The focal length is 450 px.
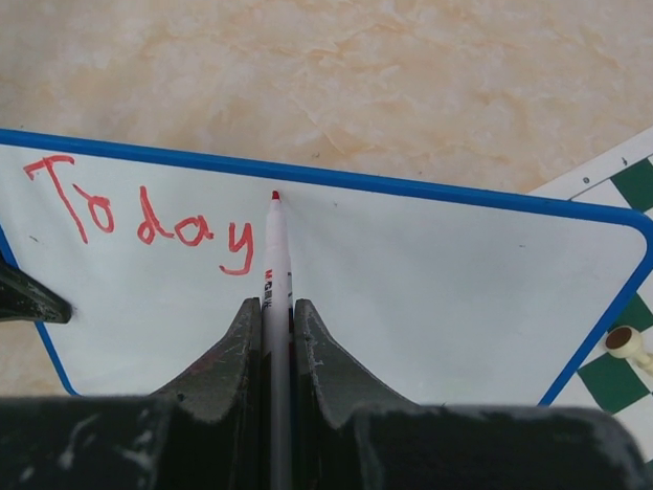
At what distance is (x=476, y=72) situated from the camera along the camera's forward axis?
1.305ft

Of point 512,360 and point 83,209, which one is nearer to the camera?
point 83,209

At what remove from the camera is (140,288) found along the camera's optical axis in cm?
23.6

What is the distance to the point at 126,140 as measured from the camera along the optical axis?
0.38 metres

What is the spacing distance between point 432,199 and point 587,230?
0.06 metres

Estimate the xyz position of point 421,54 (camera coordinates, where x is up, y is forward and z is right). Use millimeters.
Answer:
(166, 401, 82)

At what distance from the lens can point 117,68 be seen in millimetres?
395

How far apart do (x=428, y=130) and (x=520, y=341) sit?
8.21 inches

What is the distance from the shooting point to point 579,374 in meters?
0.34

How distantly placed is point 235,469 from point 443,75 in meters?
0.40

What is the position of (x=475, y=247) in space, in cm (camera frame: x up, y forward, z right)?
(-0.1, 20.2, 6.5)

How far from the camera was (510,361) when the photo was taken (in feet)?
0.80

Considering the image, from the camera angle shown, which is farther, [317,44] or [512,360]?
[317,44]

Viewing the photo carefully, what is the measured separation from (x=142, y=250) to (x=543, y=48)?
0.38 meters

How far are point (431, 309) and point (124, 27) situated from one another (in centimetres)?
37.8

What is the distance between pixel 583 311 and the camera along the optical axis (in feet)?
0.71

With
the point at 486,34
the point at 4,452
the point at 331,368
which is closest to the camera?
the point at 4,452

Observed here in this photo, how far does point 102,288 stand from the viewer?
238 mm

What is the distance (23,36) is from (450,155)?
405mm

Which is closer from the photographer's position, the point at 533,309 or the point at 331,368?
the point at 331,368

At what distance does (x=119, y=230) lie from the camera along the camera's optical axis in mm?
214

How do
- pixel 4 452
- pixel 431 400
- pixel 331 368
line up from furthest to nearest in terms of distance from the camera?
pixel 431 400 > pixel 331 368 > pixel 4 452

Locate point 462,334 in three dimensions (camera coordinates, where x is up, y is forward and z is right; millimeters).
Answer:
(-46, 236, 69)
